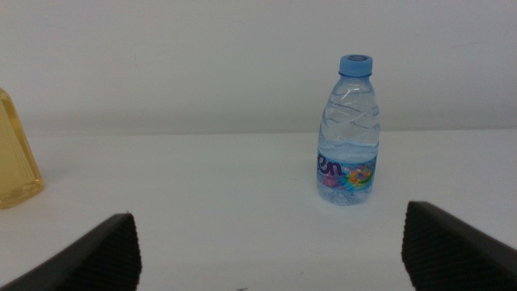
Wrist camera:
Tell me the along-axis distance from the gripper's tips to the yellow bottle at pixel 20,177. 0.307 meters.
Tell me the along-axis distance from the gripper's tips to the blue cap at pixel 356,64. 0.262 meters.
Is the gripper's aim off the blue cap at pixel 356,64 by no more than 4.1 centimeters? No.
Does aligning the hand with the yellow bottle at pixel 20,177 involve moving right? No.
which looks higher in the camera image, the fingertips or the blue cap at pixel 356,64 The blue cap at pixel 356,64.
